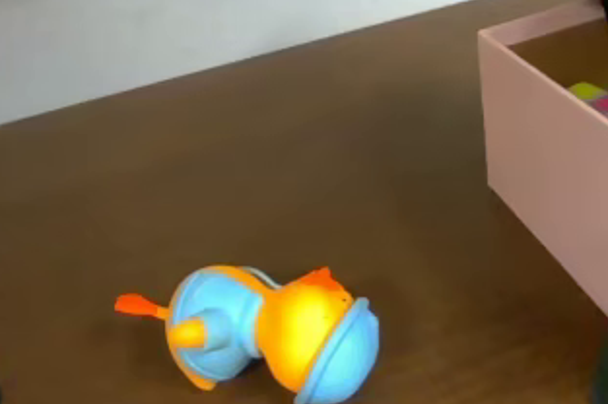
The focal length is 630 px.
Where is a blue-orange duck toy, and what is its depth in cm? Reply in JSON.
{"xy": [239, 319], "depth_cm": 27.7}
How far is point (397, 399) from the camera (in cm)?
27.4
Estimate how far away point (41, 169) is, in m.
0.53
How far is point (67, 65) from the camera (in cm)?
61.2
